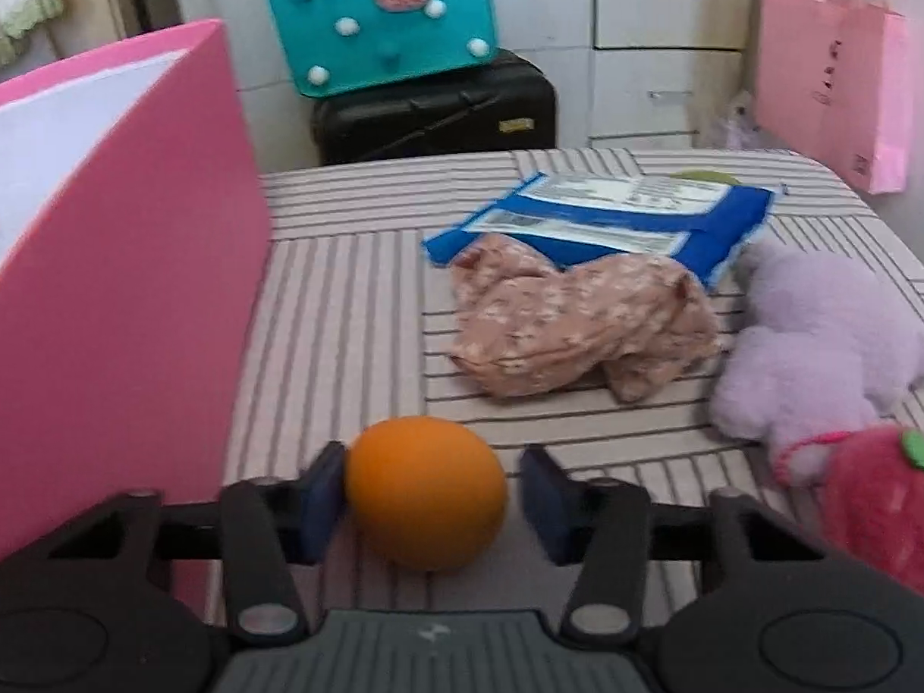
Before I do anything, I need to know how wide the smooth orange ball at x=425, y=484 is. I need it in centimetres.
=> My estimate is 3.9 centimetres.
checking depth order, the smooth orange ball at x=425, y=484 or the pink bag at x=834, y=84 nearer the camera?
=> Closer: the smooth orange ball
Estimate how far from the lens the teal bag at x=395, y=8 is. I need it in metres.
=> Roughly 0.656 metres from the viewpoint.
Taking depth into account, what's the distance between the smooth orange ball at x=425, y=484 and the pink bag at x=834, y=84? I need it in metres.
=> 0.853 metres or so.
